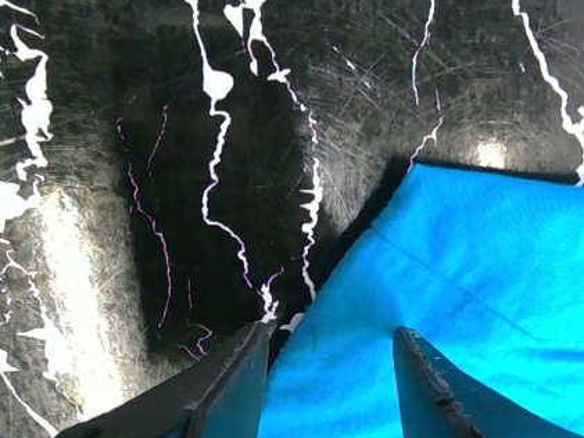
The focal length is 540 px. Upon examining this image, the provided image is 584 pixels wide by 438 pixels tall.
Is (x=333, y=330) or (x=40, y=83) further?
(x=333, y=330)

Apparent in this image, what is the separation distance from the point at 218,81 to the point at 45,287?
0.217 feet

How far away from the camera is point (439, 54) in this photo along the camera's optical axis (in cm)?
14.1

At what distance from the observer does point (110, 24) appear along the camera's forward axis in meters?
0.12

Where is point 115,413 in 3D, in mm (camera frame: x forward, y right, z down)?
(84, -28, 31)

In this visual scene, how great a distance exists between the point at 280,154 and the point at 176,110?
0.03 metres

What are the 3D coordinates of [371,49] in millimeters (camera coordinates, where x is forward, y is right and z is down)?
(137, 20, -42)

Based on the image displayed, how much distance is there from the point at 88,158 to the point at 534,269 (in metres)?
0.12

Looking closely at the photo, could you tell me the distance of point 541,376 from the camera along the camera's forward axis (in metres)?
0.16

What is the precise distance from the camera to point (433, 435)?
0.309 ft

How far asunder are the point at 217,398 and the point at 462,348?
0.281ft

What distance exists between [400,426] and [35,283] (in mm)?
109

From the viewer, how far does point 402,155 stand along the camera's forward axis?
14.6 centimetres

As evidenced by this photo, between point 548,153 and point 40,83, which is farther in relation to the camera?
point 548,153

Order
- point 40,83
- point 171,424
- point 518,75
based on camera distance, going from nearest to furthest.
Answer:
1. point 171,424
2. point 40,83
3. point 518,75

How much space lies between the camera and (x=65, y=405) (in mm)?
146

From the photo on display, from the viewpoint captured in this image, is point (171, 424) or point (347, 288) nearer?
point (171, 424)

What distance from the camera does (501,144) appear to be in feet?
0.49

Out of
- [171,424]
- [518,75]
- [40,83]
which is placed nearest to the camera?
[171,424]

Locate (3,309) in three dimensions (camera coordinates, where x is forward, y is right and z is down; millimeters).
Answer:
(136, -71, 23)

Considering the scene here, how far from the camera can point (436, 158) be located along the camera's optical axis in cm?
14.8

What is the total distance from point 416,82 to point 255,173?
48mm

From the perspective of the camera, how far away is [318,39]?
0.13 metres
